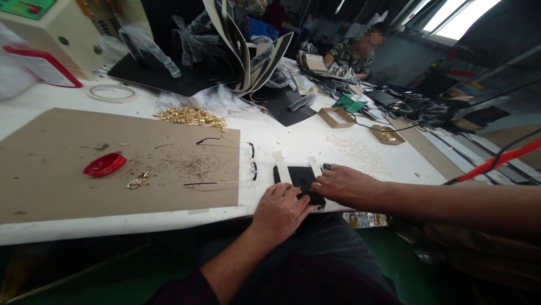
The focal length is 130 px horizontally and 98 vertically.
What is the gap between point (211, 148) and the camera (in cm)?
36.2

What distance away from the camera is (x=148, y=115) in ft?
1.209

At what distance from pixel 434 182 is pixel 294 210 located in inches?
30.26

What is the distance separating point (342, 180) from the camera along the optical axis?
231mm

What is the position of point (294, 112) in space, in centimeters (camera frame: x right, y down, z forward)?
(8.3, -23.7, 58.8)

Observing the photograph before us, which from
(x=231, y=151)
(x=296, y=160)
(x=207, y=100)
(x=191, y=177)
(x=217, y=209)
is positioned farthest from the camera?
(x=207, y=100)

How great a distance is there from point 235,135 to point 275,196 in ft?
0.885

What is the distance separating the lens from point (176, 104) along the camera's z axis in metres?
0.409

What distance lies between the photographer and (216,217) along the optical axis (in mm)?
252

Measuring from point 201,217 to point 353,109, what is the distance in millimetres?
1034

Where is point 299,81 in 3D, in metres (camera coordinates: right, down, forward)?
(0.159, -0.646, 0.897)

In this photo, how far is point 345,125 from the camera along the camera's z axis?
2.255ft

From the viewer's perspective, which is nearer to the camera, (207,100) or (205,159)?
(205,159)

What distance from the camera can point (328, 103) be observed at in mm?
812

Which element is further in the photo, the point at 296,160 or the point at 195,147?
the point at 296,160

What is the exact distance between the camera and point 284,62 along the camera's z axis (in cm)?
95.4

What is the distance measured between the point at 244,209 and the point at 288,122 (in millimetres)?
439

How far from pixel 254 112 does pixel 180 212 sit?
0.441 meters

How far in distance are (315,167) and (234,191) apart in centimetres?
24.5

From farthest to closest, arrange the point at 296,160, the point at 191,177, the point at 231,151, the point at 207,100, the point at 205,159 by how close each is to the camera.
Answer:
the point at 207,100 > the point at 296,160 > the point at 231,151 > the point at 205,159 > the point at 191,177

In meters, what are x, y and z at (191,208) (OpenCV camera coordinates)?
(-0.162, 0.140, 0.256)

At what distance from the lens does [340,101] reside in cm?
74.8

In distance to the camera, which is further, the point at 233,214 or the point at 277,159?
the point at 277,159
